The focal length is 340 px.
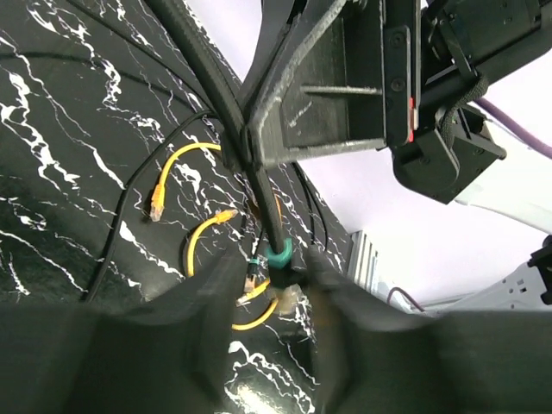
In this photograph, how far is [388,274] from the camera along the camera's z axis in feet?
2.850

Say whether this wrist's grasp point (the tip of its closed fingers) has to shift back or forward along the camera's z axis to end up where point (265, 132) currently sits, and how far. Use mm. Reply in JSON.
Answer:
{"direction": "back", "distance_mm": 52}

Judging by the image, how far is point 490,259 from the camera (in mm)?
775

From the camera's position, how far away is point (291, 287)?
128mm

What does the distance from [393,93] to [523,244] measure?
76.0cm

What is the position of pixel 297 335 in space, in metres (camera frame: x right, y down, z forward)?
(0.029, 0.185, 0.493)

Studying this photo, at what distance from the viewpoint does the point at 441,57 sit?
0.210m

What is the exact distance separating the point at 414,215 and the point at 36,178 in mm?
706

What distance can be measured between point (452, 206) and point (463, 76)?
0.581 meters

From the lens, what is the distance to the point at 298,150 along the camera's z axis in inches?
4.40

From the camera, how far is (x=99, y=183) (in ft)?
1.095

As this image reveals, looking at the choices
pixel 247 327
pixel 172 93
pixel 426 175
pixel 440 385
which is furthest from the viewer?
pixel 172 93

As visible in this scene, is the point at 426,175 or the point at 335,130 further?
the point at 426,175

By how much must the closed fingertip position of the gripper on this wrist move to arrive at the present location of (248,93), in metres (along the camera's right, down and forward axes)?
(-0.007, -0.056, -0.043)

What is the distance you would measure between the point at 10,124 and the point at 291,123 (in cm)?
29.8

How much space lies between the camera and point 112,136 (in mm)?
363

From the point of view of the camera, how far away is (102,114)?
362mm

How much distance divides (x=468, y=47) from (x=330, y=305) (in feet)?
0.626

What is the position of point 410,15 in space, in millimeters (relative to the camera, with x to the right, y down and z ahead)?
(58, -84, 144)

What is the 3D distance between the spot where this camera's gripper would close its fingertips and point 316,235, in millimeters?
498

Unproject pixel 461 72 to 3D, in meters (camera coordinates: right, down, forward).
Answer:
(0.114, -0.086, 0.207)

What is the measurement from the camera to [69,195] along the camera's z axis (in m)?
0.306

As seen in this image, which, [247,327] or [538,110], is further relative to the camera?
[538,110]

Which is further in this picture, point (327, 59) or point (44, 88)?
point (44, 88)

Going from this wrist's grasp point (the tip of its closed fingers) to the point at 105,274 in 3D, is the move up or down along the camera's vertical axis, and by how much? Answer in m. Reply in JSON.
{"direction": "down", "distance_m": 0.040}

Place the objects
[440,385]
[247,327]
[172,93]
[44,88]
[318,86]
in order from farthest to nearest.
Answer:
[172,93], [247,327], [44,88], [318,86], [440,385]

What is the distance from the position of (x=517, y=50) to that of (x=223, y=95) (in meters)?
0.201
